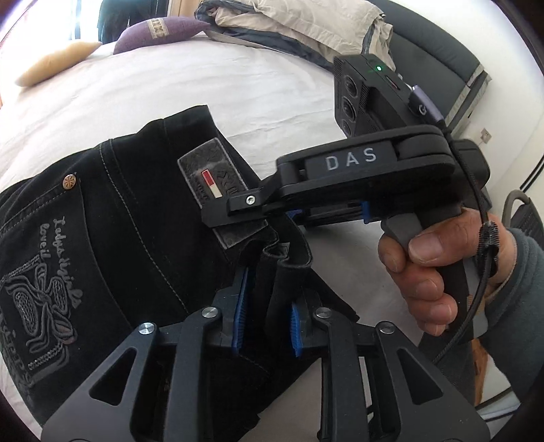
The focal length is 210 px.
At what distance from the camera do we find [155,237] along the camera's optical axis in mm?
126

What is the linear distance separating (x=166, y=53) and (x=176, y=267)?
713mm

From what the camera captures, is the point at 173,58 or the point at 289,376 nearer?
the point at 289,376

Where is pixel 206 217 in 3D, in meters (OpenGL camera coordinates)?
(-0.037, 0.002, -0.128)

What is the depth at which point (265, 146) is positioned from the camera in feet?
0.83

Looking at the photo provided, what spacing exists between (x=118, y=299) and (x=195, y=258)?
61mm

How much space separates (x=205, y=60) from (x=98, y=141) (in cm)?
42.7

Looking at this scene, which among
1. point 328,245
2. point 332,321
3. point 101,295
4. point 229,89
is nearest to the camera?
point 332,321

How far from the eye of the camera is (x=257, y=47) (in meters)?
0.70

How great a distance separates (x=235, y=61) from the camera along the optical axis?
18.88 inches

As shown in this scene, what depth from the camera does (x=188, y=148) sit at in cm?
14.8

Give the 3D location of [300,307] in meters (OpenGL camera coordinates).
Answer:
(0.015, -0.037, -0.084)

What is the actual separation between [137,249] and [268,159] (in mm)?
173

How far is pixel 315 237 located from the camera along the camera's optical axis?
19.7 centimetres

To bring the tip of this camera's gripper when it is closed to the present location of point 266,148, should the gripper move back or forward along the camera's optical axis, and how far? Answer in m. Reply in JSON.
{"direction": "forward", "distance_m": 0.120}

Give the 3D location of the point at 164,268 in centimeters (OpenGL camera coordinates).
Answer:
(-6.6, -3.1, -12.2)

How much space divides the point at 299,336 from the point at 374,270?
16.2cm

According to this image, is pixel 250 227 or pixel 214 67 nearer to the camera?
pixel 250 227

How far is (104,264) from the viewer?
4.14 inches

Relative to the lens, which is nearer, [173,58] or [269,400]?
[269,400]

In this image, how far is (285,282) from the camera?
87 mm

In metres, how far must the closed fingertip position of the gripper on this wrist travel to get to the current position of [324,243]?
0.09

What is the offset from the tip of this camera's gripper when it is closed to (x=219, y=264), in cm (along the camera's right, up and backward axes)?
(-3.1, 0.5, -0.7)

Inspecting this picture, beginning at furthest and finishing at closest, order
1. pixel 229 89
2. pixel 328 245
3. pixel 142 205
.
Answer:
pixel 229 89 → pixel 328 245 → pixel 142 205

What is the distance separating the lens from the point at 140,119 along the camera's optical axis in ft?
0.77

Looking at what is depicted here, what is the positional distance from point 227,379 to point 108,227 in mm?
126

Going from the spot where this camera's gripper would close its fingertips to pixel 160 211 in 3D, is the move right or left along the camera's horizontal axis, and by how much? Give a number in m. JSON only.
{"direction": "left", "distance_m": 0.073}
